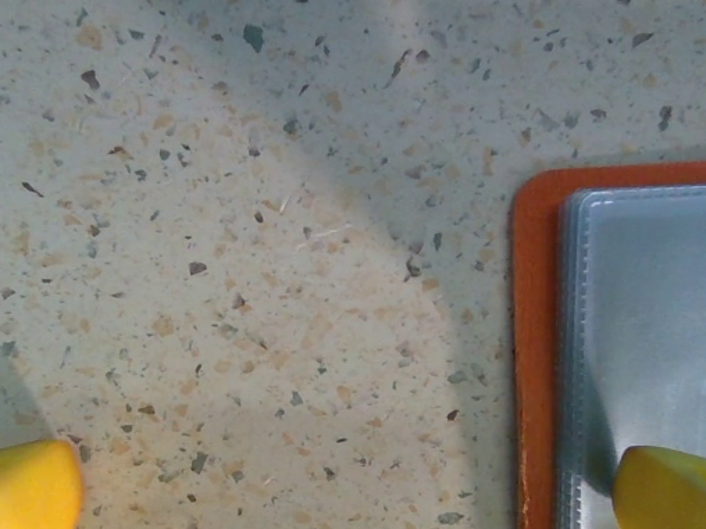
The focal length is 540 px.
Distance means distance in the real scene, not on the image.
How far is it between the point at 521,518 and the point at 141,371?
2.95 inches

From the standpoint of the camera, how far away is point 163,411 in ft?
0.31

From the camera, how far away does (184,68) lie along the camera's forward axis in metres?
0.09

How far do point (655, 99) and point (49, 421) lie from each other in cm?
12.1

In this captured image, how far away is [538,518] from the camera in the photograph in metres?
0.10

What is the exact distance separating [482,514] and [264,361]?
5.0cm

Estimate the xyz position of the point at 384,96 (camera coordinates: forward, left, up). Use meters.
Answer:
(0.093, -0.005, 0.029)

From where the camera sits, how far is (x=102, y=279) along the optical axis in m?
0.09

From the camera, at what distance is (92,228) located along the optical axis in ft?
0.30

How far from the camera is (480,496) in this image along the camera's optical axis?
101 millimetres

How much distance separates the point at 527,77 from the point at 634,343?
0.05 m

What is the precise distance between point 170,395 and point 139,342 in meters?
0.01

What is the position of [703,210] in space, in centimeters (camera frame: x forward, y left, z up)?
(9.8, -6.3, 1.0)

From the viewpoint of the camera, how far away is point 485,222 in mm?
96

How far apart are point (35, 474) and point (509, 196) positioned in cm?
8.9

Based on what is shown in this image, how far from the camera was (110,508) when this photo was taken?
0.10m

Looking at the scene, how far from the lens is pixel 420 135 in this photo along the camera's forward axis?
0.09 metres

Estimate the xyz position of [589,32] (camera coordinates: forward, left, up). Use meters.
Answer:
(0.095, -0.041, 0.040)
